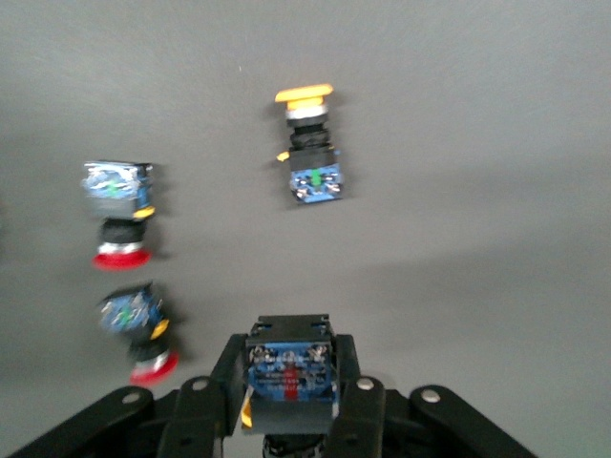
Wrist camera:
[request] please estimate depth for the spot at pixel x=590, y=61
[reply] 10.2 inches
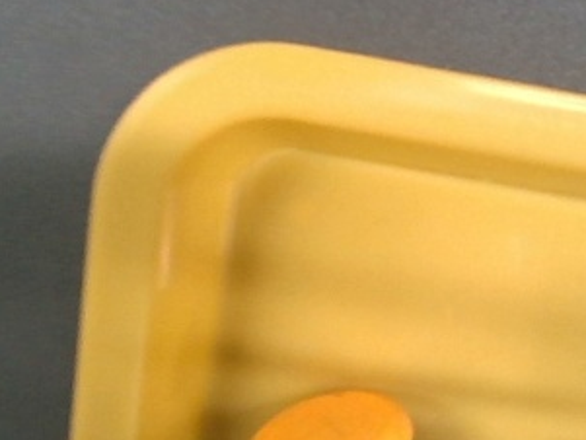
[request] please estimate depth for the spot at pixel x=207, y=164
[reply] 6.4 inches
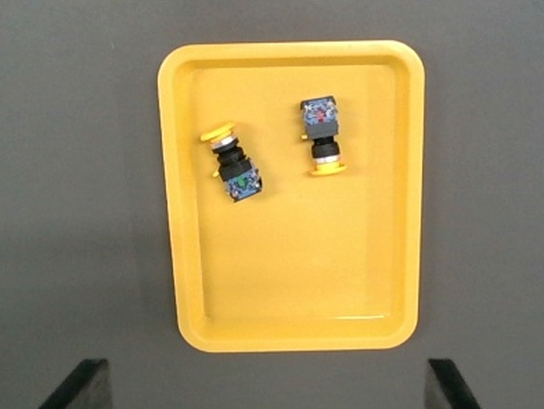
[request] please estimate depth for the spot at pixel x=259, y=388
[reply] 25.7 inches
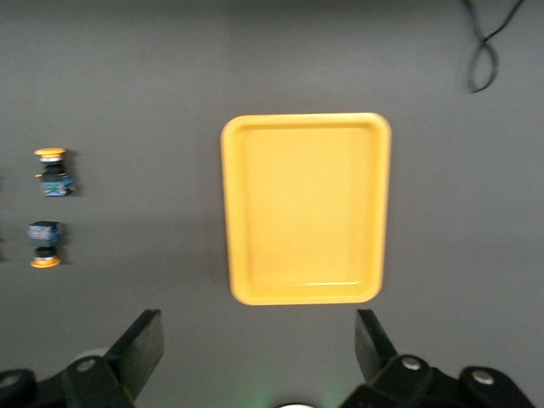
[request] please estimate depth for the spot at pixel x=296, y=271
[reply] 24.1 inches
